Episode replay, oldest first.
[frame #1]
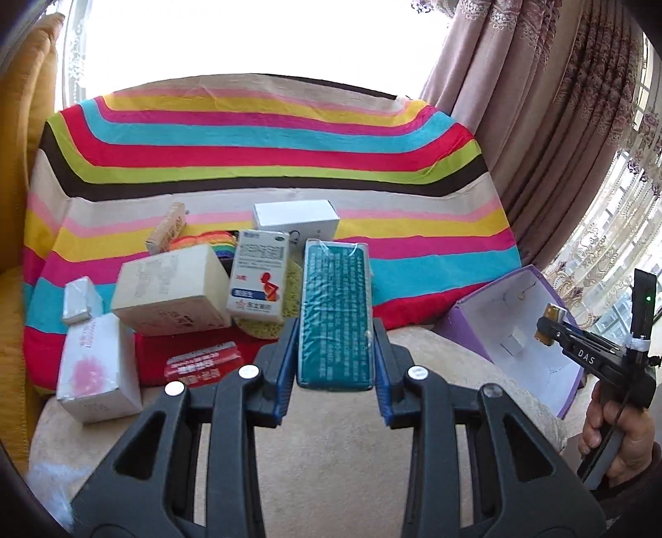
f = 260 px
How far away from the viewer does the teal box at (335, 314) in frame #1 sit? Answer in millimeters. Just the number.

100

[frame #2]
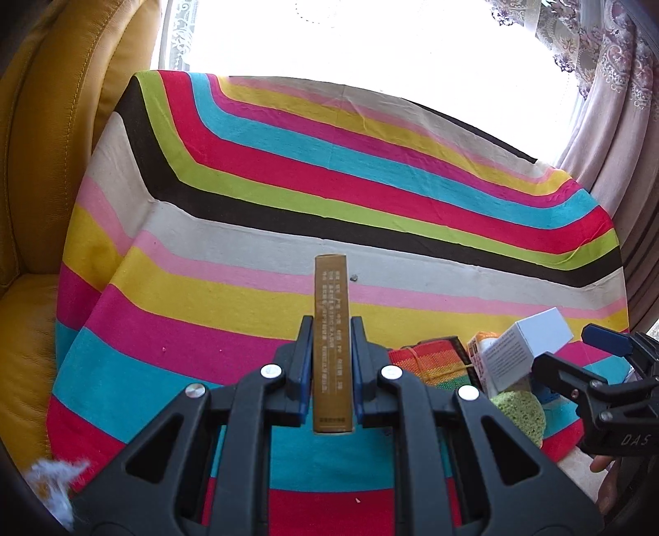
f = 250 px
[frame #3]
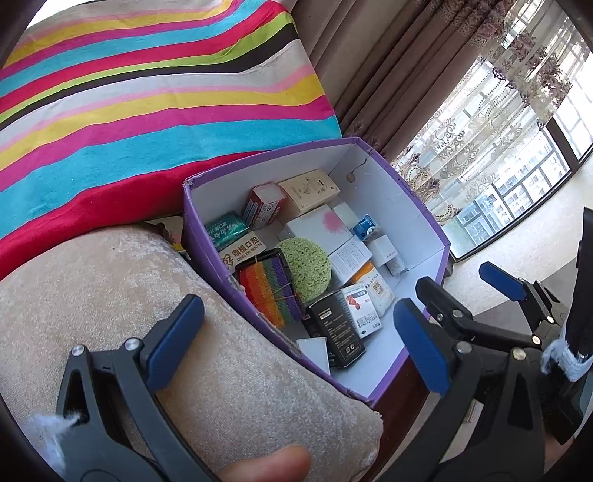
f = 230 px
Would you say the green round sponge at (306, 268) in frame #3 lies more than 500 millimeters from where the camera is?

no

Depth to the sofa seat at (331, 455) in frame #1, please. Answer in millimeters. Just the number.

118

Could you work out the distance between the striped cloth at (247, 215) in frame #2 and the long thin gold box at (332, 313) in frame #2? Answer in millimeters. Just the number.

210

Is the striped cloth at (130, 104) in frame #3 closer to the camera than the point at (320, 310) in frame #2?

no

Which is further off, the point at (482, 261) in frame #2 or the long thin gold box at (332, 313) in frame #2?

point at (482, 261) in frame #2

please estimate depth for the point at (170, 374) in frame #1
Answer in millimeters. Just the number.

132

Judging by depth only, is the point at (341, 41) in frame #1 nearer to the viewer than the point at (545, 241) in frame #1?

yes

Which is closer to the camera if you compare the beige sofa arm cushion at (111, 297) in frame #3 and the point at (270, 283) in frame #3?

beige sofa arm cushion at (111, 297) in frame #3

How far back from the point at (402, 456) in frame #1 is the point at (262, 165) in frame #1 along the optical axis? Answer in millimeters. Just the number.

322

